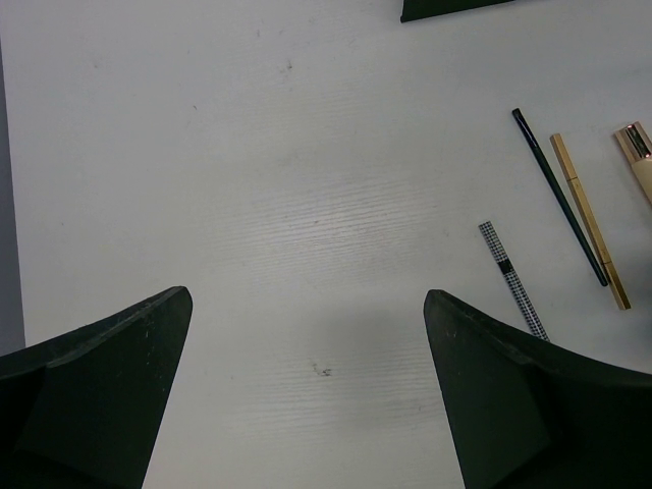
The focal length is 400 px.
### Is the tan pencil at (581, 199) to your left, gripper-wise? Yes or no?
no

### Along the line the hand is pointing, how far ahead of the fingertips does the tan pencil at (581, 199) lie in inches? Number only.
6.2

